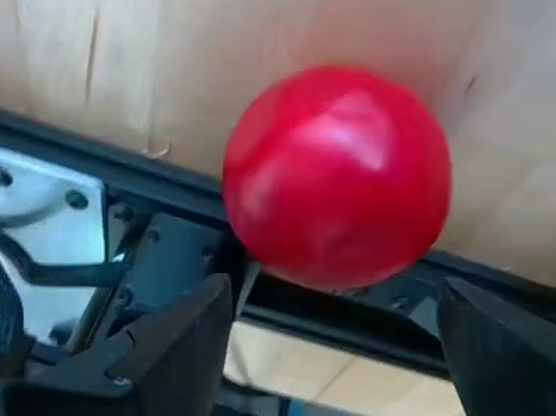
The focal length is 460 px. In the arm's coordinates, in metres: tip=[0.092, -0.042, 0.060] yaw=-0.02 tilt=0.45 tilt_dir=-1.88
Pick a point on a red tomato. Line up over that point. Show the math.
Red tomato: at (335, 164)
Spot straight below the gripper: (331, 246)
Offset right in the picture ≈ 0.000 m
Offset up in the picture ≈ 0.020 m
Picture right, in the arm's axes = (cos(yaw), sin(yaw)) = (cos(-0.02), sin(-0.02)) = (1.000, -0.020)
Picture up, in the arm's axes = (-sin(yaw), cos(yaw)) = (0.020, 1.000)
Move = offset right × picture right + offset up × picture up = 0.000 × (1.000, -0.020) + 0.020 × (0.020, 1.000) = (0.000, 0.020) m
Goal = tip + move = (0.092, -0.042) + (0.000, 0.020) = (0.092, -0.022) m
Distance to move = √(0.000² + 0.020²) = 0.02000 m
Lined up already (within 0.02 m)? 0.02000 ≥ 0.02, so no
